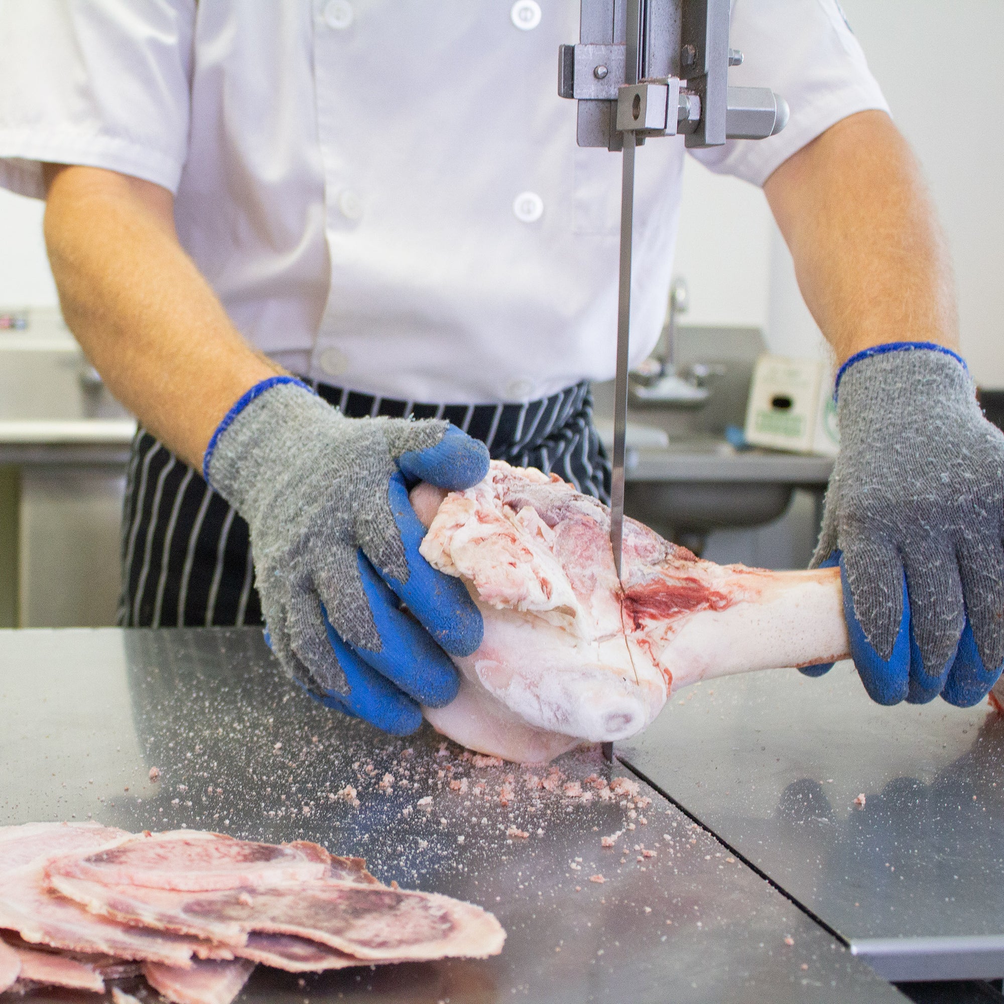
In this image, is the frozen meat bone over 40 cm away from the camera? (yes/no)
yes

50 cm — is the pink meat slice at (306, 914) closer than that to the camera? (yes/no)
no

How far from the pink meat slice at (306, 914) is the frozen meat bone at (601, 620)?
I get 27.7 cm.

